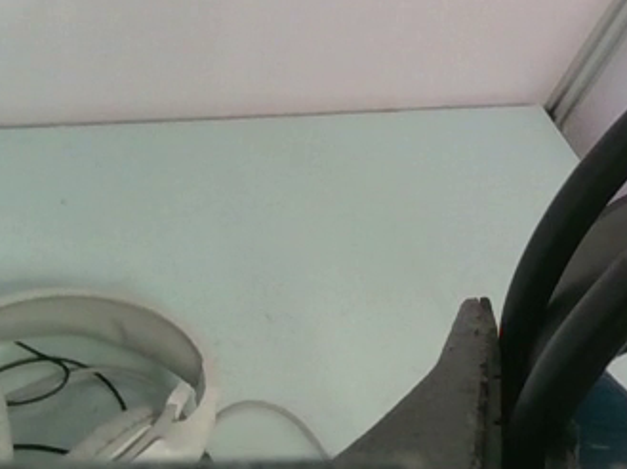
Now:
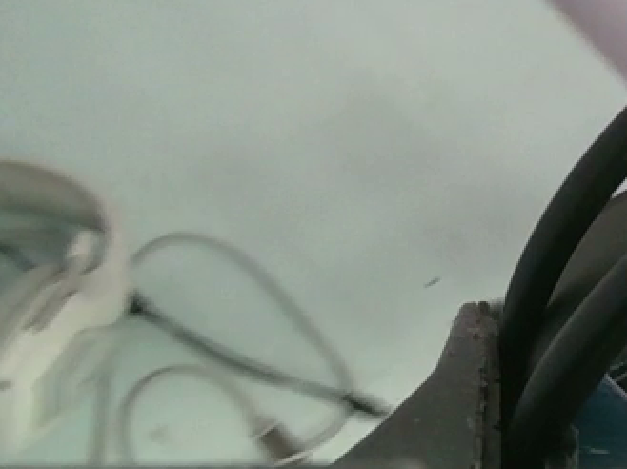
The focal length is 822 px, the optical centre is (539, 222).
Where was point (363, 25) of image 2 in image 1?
[467, 240]
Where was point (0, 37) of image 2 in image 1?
[160, 196]
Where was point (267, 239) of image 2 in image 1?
[338, 421]
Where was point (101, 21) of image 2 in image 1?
[245, 197]
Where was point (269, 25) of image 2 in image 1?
[386, 226]
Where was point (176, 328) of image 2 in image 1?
out of view
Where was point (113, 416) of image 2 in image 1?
out of view
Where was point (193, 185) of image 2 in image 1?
[285, 357]
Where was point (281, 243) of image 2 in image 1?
[350, 428]
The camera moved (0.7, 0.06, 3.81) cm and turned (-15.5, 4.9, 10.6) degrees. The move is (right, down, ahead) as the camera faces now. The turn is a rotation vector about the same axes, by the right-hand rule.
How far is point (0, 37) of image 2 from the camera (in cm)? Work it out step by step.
Match in image 1: (160, 196)
Lens distortion: too large to triangulate
Depth by eye ≈ 64.3 cm
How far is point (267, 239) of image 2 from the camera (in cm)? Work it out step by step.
Match in image 1: (338, 421)
Lens distortion: small
Corrected for the turn = (338, 421) rotated by (15.5, -4.9, -10.6) degrees = (290, 237)
Disparity in x = 290 - 267 = 23 px
Pixels from centre = 290 - 539 = -249 px
Depth = (focal length × move right - pixels from centre × move ahead) / disparity = (822 × 0.7 - (-249) × 3.81) / 23 = (575.4 - (-948.69)) / 23 = 1524.09 / 23 = 66.3 cm
